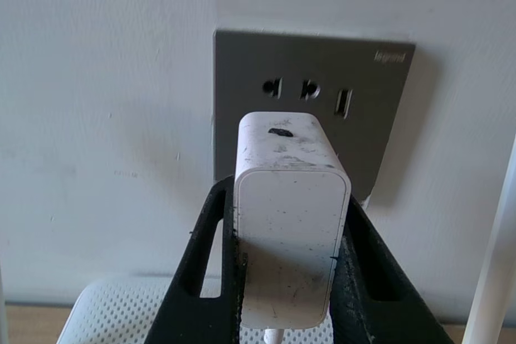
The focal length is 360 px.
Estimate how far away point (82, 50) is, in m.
0.179
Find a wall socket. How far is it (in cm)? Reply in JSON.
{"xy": [333, 78], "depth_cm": 18.0}
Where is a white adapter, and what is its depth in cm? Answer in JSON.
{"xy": [293, 187], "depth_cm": 9.3}
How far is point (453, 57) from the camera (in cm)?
18.1
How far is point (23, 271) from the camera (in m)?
0.252
